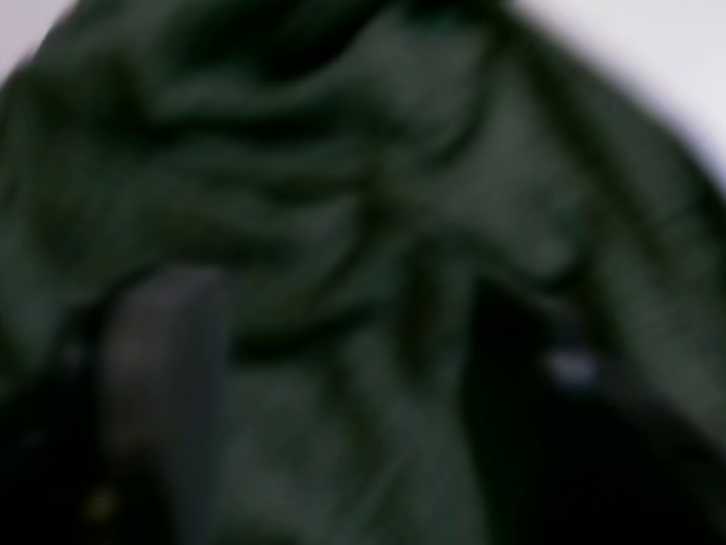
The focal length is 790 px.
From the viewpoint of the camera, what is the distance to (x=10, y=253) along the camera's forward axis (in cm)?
16.9

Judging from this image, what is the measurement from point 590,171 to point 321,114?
66 mm

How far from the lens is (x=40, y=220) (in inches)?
6.78

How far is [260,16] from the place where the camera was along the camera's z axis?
182mm

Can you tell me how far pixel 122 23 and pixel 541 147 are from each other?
100mm

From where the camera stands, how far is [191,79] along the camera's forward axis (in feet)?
0.588

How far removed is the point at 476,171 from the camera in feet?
0.604

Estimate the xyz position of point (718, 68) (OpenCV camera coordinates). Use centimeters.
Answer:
(8.6, -4.9, 20.2)

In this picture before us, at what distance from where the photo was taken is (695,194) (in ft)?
0.626

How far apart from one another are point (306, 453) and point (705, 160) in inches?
4.62

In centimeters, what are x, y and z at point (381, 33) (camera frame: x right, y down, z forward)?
(0.4, -5.3, 18.7)

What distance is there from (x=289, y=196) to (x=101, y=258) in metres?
0.044

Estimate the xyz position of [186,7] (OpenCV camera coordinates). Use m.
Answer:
(-0.038, -0.056, 0.178)

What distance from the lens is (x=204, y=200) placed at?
17.7 cm

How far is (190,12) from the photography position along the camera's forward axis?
0.178 m

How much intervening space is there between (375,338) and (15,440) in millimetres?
98

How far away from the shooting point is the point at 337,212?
0.177m
